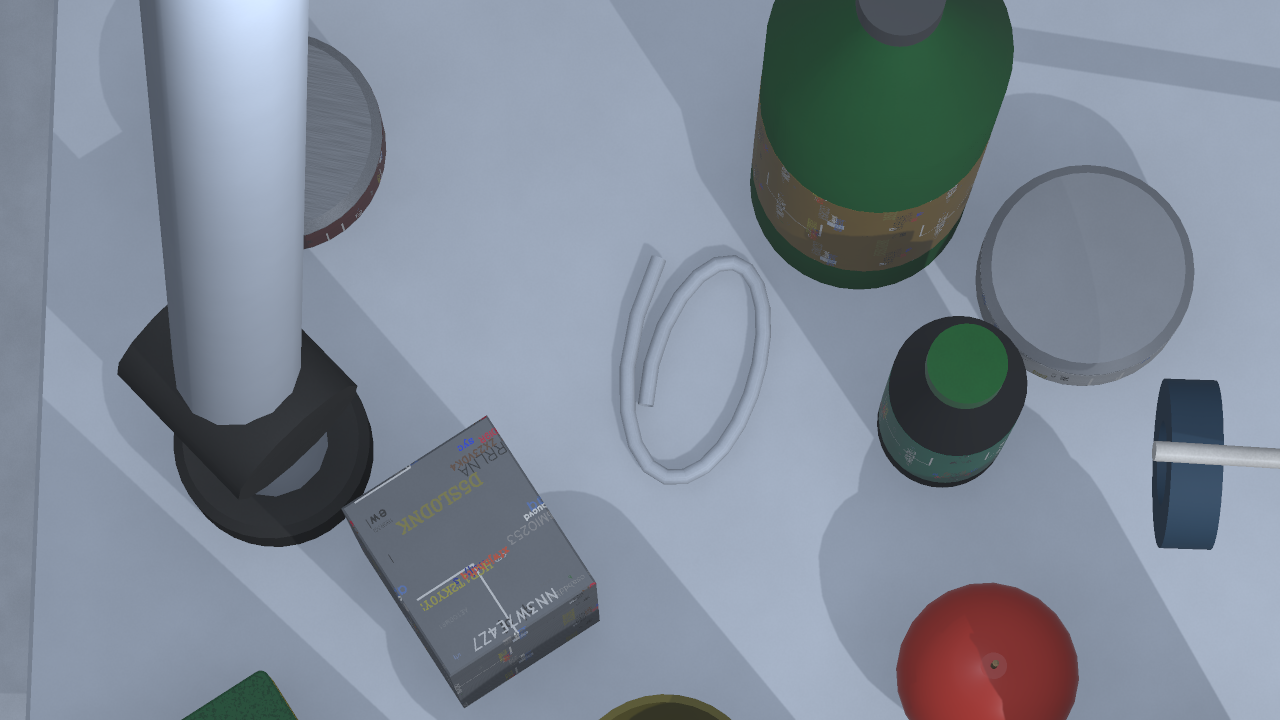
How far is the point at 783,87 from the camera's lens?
1.555 meters

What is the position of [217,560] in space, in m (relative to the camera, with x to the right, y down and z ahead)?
(-0.169, 0.080, 1.767)

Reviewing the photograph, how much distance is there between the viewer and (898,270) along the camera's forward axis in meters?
1.757

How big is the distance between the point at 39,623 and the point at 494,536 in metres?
0.228

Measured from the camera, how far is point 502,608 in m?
1.632

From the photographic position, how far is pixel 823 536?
69.62 inches

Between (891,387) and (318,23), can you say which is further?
(318,23)

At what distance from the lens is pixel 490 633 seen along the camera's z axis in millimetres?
1631

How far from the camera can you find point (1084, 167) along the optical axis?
5.776 ft

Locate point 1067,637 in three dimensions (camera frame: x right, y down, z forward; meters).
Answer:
(0.166, 0.108, 1.715)

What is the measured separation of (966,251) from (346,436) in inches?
10.35

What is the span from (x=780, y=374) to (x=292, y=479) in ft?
0.680

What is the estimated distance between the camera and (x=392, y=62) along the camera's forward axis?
1801mm

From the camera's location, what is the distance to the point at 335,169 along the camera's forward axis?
175.8 cm

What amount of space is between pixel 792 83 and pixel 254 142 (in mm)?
350
